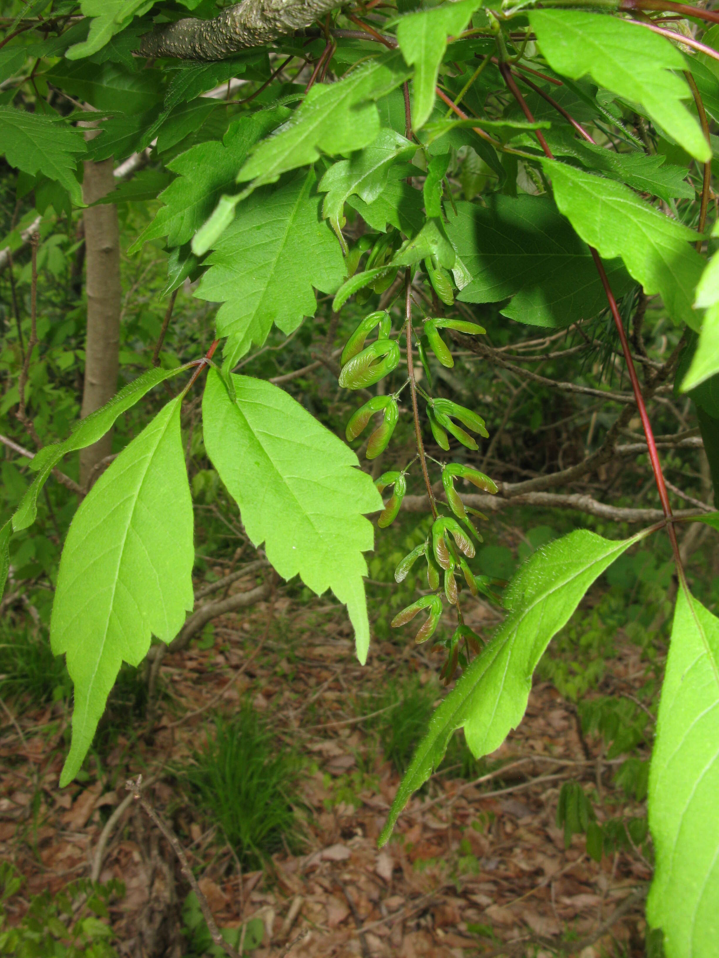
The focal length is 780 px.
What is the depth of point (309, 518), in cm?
17.0
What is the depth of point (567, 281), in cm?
21.0
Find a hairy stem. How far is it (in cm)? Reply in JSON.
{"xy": [414, 389], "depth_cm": 17.8}
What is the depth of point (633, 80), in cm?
13.1
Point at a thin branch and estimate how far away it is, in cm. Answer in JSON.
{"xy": [622, 341], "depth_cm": 16.9}
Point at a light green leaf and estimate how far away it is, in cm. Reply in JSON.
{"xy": [124, 571], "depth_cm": 17.0}
